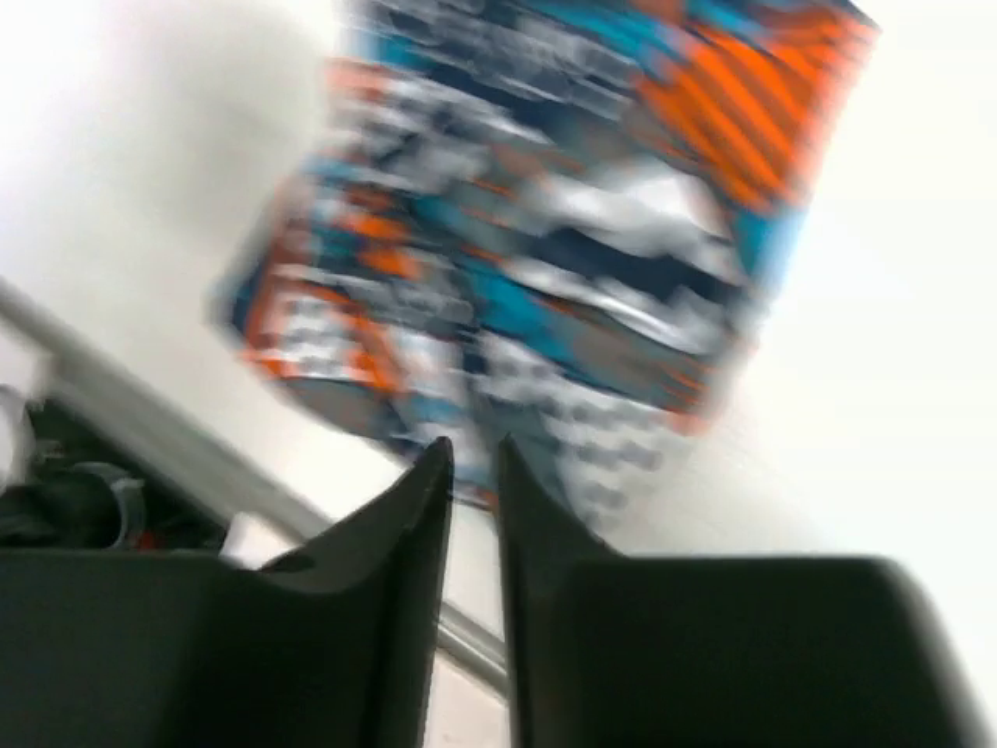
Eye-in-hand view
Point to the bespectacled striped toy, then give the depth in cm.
Not in this picture
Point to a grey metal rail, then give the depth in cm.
column 158, row 423, 42.5 cm
